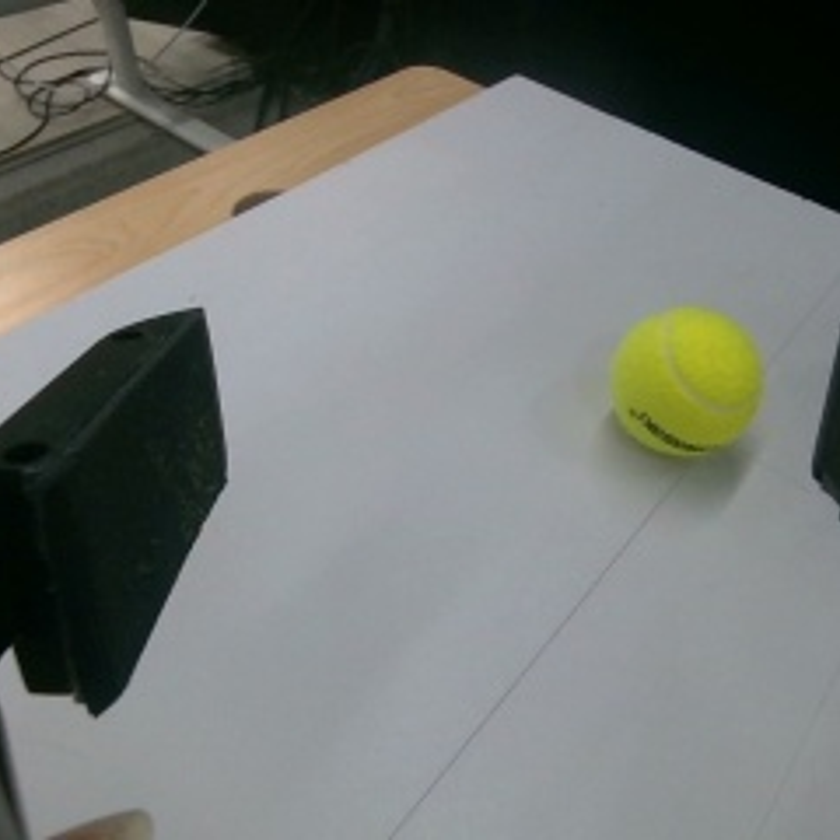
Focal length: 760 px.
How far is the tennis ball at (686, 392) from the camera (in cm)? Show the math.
Actual size ≈ 6.3 cm
Opposite edges: (686, 309), (686, 456)
Size in pixels = 456 - 309 = 147 px
Depth = focal length × actual size / size in pixels = 760 × 6.3 / 147 = 32.6 cm
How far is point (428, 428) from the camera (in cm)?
35.6
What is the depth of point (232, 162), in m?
0.54
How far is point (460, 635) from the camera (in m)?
0.29
